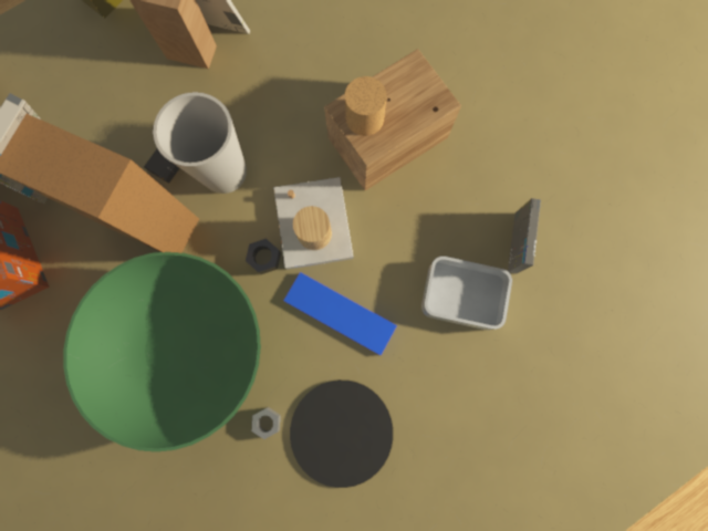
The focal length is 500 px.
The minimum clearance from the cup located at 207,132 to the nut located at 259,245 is 6.6 cm.
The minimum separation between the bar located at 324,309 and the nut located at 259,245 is 2.4 cm.
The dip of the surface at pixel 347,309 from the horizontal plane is 0 degrees.
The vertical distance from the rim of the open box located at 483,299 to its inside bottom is 2.2 cm.
